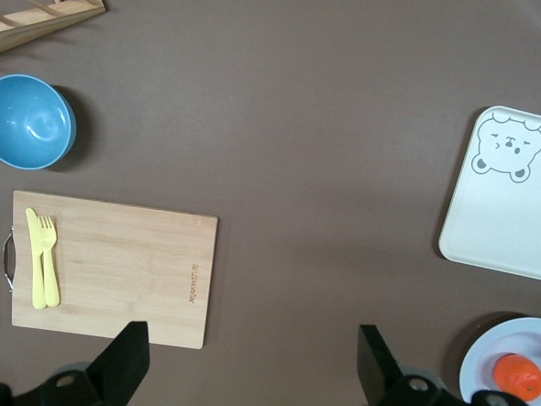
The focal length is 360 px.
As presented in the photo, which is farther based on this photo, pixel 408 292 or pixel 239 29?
pixel 408 292

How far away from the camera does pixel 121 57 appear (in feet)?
1.83

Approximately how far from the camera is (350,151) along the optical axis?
585 millimetres

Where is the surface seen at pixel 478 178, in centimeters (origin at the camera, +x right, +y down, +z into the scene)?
(35.1, -4.2, 59.2)

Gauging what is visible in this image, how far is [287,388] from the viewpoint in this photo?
0.65m

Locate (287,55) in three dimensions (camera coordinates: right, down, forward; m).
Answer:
(0.027, -0.232, 0.561)

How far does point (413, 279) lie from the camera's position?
619 millimetres

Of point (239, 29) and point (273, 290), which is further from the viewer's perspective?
point (273, 290)

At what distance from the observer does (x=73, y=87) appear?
56.3 centimetres

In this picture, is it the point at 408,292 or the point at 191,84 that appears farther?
the point at 408,292

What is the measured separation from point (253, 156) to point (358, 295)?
304mm

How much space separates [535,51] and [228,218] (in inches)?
22.32

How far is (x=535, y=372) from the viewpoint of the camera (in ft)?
1.96

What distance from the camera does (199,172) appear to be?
585 mm

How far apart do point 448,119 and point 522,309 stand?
0.38 metres

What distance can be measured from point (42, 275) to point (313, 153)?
49.2cm

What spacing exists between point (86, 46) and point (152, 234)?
309 mm

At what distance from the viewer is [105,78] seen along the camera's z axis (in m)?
0.56

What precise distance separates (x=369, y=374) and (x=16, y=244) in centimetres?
64.5

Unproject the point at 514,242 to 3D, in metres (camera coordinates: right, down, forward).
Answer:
(0.428, 0.069, 0.609)

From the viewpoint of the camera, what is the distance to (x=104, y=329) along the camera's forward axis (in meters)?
0.61
